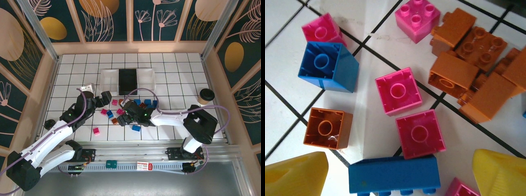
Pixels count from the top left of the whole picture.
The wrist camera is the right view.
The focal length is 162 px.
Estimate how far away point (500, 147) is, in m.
0.133
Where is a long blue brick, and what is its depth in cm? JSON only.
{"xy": [393, 176], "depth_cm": 11.1}
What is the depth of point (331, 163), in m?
0.150
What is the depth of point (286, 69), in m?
0.181
